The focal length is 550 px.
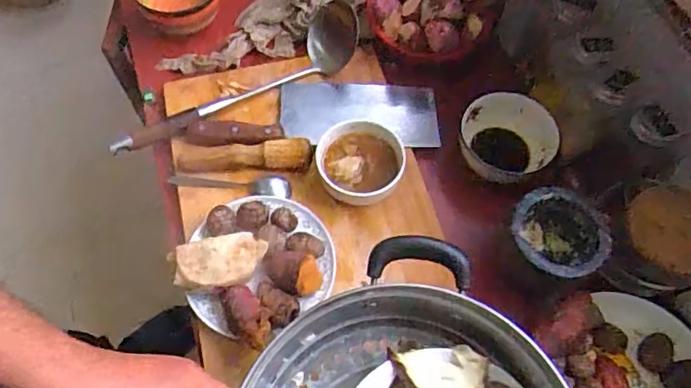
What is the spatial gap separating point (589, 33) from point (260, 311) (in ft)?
1.694

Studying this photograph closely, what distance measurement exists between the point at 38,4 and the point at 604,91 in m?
2.074

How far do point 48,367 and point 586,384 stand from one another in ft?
1.669

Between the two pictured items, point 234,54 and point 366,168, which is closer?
point 366,168

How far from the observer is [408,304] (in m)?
0.494

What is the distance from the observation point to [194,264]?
0.573 m

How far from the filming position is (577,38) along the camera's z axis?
0.694 m

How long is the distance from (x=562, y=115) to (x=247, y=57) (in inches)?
17.44

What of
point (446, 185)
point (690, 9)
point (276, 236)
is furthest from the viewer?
point (446, 185)

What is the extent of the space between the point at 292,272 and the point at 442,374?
194 mm

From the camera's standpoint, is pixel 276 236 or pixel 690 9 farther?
pixel 276 236

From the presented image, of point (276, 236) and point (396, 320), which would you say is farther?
point (276, 236)

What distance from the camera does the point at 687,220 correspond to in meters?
0.595

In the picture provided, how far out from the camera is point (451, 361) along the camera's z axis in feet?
1.605

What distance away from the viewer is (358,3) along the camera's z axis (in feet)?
2.778

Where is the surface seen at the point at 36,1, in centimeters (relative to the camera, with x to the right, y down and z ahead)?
(-113.8, -71.0, 201.9)

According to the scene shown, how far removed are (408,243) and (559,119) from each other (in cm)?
35.4

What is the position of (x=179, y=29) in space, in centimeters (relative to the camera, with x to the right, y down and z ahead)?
(-24.2, -24.0, 80.0)

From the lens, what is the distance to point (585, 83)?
686mm

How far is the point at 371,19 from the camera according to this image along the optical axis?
0.799 meters

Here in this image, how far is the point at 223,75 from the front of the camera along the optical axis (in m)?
0.776

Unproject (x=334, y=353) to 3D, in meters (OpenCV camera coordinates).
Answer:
(-0.010, 0.152, 0.524)

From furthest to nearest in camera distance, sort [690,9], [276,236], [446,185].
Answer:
[446,185], [276,236], [690,9]
